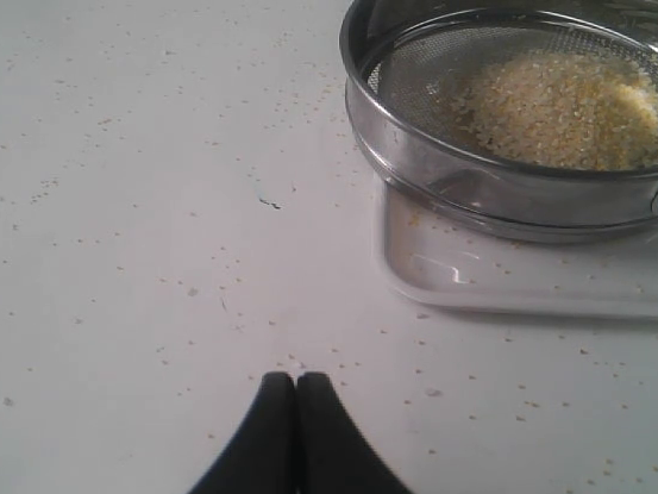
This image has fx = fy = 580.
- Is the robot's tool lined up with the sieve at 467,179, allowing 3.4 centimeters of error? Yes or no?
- No.
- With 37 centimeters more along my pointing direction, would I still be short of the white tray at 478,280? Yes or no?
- No.
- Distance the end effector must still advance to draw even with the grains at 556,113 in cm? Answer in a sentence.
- That'd be 20.8 centimeters.
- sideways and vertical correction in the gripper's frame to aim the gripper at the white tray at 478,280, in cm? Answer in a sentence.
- Go 8.8 centimeters right and 3.4 centimeters down.
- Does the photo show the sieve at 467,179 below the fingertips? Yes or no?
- No.
